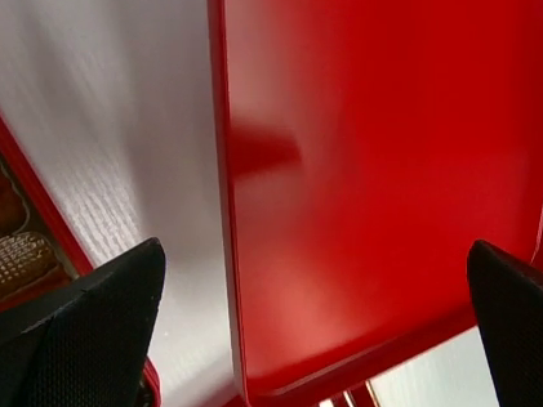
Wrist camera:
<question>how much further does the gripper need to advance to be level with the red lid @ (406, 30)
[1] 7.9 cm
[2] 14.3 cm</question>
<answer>1</answer>
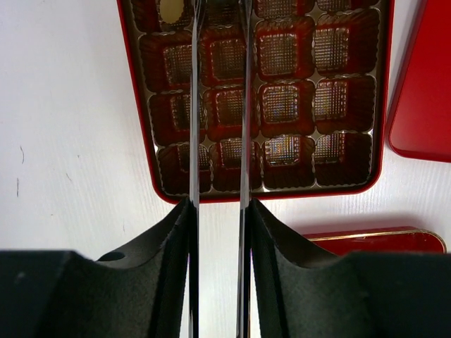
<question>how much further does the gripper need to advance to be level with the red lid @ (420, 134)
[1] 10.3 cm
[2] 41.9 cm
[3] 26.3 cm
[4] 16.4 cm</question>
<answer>1</answer>
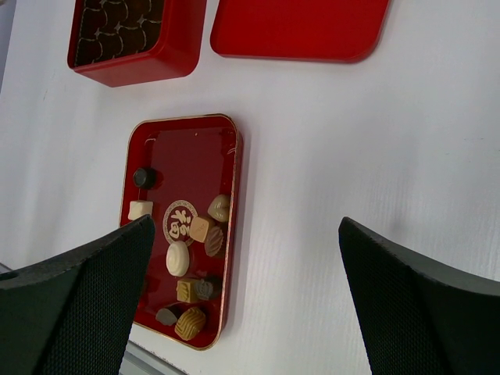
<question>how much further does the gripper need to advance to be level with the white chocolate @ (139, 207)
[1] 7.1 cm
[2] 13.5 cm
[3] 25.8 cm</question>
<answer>2</answer>
